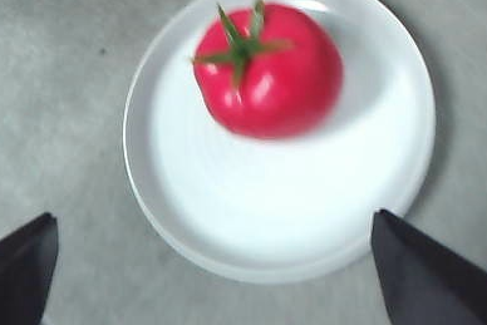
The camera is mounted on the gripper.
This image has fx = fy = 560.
how wide the glossy red tomato is, in inches? Roughly is fine. Answer: 3
How far are the plate at [259, 211] and the glossy red tomato at [267, 64] from each other, in inches? Roughly is fine. Answer: 4
